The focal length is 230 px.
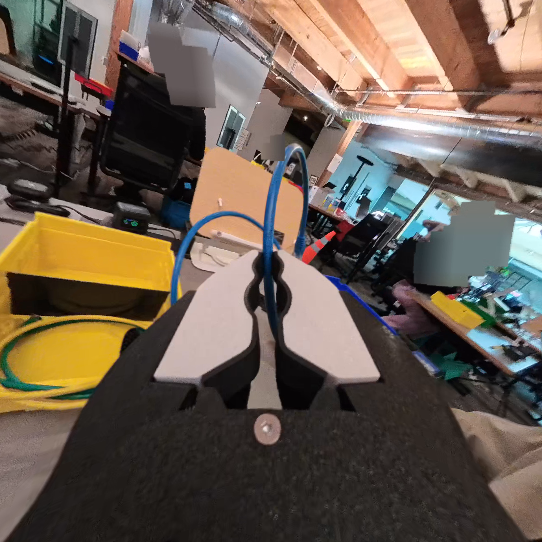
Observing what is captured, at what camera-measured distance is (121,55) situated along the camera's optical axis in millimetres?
2788

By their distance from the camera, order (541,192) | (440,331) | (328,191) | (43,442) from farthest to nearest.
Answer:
1. (541,192)
2. (328,191)
3. (440,331)
4. (43,442)

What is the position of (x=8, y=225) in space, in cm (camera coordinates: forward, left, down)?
(45.7, 52.7, -9.0)

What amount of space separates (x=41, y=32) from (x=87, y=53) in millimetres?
4123

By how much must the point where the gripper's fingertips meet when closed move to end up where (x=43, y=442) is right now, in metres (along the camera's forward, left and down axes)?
(0.094, 0.236, 0.189)

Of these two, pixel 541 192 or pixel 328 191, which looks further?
pixel 541 192

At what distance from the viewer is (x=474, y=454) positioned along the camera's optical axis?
0.394 m

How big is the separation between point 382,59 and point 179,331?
18.720 feet

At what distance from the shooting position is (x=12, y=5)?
3280mm

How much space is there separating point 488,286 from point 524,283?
6.737ft

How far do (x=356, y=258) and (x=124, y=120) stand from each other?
322.3cm

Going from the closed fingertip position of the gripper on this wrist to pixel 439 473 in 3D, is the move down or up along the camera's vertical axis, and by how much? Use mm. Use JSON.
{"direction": "down", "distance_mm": 49}

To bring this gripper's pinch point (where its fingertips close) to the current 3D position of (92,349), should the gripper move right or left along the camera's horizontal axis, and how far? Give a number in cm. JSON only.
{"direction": "left", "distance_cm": 26.0}

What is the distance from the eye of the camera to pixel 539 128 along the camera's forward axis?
9.150 ft

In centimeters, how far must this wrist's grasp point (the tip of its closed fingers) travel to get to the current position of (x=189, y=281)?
48.9

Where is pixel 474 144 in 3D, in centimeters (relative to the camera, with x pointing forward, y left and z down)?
(378.3, -338.4, -211.1)

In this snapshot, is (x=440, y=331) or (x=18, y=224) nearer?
(x=18, y=224)

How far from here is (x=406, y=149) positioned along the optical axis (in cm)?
472.4

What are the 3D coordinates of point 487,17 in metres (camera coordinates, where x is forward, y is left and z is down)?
(2.628, -2.504, -2.931)

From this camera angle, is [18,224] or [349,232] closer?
[18,224]

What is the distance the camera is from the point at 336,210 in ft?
11.626

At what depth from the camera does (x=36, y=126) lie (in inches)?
108.20

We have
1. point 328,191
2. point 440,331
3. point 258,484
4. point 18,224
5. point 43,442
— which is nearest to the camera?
point 258,484

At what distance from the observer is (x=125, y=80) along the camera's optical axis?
4.418 feet

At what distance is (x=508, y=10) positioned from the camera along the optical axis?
2.386 m

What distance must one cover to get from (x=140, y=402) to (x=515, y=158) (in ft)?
17.100

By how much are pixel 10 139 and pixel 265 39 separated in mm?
4789
